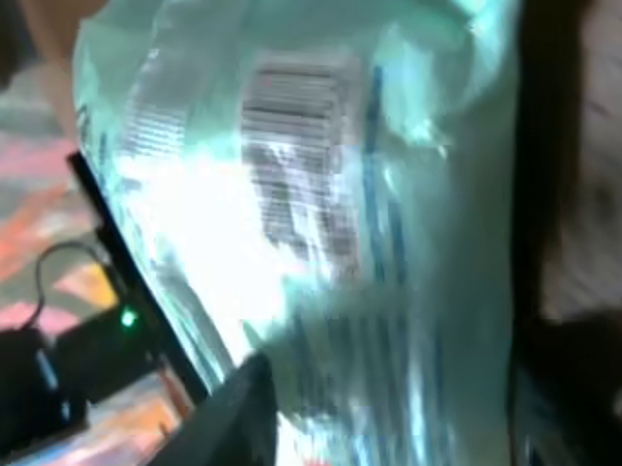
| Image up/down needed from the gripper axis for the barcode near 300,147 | Up |
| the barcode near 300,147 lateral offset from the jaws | 0.010 m to the left |
